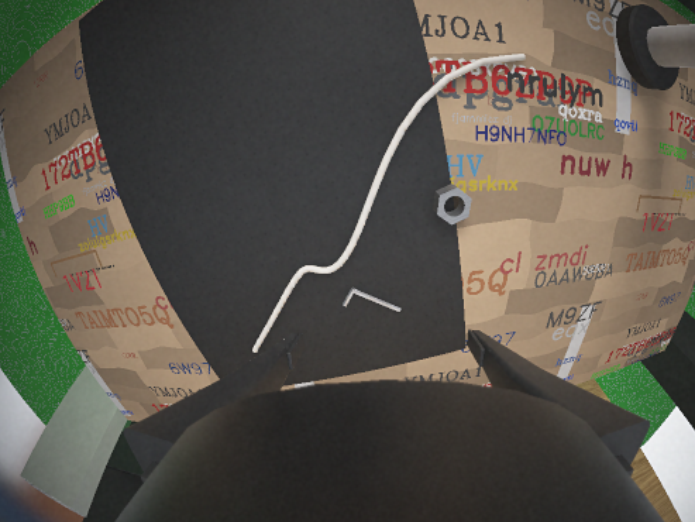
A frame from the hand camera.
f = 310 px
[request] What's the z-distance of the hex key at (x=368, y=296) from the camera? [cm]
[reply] 26.2 centimeters
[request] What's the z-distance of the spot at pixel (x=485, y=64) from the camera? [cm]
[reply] 17.5 centimeters
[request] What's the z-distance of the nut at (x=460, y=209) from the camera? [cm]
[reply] 22.3 centimeters
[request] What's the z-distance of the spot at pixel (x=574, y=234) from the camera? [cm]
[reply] 23.8 centimeters
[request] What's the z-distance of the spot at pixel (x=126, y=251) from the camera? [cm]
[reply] 24.8 centimeters
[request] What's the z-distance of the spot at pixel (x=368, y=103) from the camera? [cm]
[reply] 19.7 centimeters
